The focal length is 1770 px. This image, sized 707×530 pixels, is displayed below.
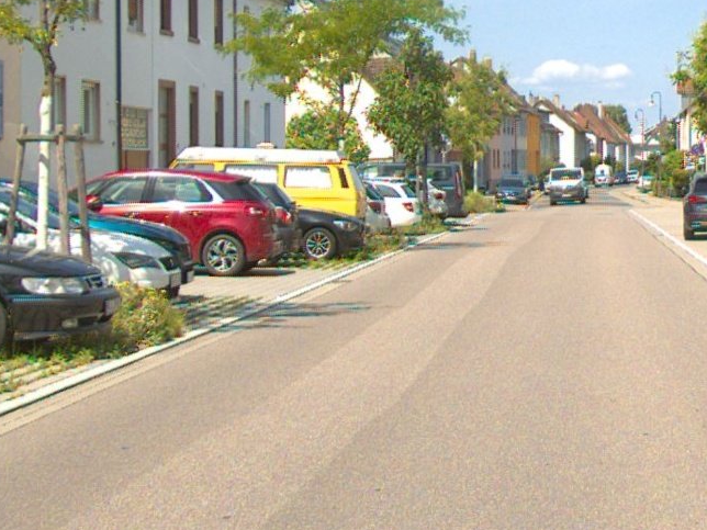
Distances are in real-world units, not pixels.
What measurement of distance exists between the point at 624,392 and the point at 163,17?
130ft

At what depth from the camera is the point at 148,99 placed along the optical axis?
4906 cm

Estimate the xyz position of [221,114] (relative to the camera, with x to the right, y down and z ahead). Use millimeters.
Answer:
(-4161, -4614, 57974)

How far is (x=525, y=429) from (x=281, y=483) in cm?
221

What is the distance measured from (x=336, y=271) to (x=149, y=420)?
60.0 ft

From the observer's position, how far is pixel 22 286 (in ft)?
51.5

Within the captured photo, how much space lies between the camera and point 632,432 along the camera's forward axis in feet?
35.4

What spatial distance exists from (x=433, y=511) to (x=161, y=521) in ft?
4.00

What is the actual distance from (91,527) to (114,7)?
38646 mm

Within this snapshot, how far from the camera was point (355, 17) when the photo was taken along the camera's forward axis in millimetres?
37484

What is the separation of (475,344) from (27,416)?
5163mm

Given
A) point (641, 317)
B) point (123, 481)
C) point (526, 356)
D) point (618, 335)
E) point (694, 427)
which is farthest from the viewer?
point (641, 317)

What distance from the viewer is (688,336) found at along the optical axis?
17.6 meters

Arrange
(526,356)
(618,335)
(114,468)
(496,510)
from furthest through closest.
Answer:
(618,335), (526,356), (114,468), (496,510)

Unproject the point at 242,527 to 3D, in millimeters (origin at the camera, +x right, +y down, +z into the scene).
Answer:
(-483, 1108, 8127)

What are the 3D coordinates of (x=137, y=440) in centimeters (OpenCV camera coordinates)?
(-127, 100, 1105)

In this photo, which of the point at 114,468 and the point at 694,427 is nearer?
the point at 114,468

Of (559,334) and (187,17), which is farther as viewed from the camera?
(187,17)

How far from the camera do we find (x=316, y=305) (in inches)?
902

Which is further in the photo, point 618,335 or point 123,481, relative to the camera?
point 618,335

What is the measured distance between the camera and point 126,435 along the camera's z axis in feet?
37.0

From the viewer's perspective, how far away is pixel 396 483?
9037 mm

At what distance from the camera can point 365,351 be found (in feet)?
53.4
